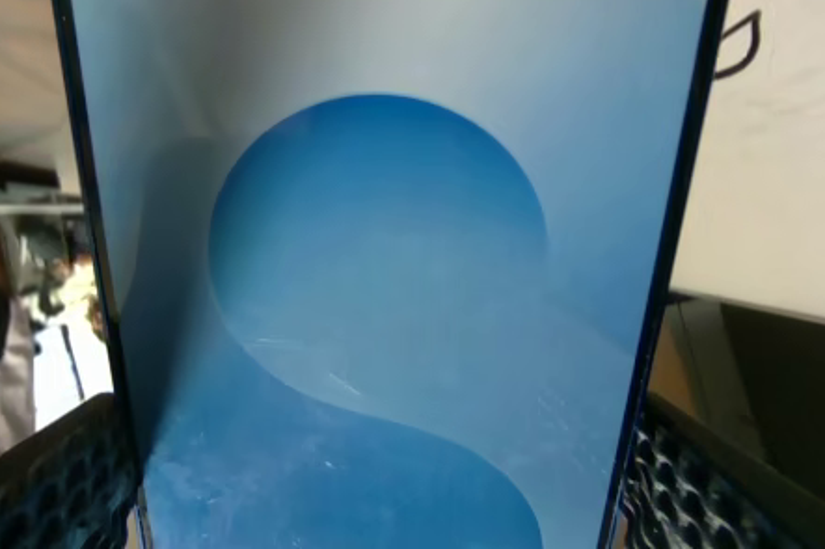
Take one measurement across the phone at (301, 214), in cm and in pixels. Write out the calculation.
Real size ≈ 7.4 cm
Edges: (90, 214), (680, 214)
Size in pixels = 680 - 90 = 590 px
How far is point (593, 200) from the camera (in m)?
0.07
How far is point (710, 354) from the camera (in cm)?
98.2
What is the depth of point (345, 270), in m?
0.08
